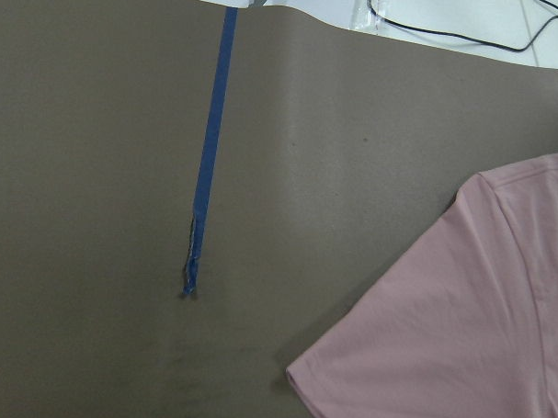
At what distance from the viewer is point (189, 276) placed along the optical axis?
273 mm

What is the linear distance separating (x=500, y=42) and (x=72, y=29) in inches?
21.15

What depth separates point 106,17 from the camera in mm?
345

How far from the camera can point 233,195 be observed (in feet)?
0.992

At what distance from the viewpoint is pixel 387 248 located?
30.9 centimetres

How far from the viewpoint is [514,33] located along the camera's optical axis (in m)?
0.599

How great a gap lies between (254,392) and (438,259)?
161 mm

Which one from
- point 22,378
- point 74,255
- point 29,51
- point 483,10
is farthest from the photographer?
point 483,10

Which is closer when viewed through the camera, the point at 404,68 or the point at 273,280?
the point at 273,280

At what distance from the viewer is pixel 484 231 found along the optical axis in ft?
1.078

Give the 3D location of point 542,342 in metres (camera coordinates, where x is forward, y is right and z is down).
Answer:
(0.300, 0.185, 0.093)

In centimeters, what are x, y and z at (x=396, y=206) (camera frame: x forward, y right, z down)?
(32.4, 8.9, -0.2)

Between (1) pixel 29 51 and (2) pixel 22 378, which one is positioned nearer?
(2) pixel 22 378

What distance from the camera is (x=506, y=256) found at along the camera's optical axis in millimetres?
323

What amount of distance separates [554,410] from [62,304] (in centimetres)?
32.0

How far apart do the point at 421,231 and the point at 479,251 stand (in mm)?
46

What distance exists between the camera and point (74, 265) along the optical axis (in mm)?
263

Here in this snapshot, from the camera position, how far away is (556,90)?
40.9 cm

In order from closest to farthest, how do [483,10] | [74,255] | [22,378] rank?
1. [22,378]
2. [74,255]
3. [483,10]

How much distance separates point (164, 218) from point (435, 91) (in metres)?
0.259

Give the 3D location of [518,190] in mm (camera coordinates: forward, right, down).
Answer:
(351, 195, -15)

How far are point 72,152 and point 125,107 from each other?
0.051 metres

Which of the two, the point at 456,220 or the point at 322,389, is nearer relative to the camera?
the point at 322,389
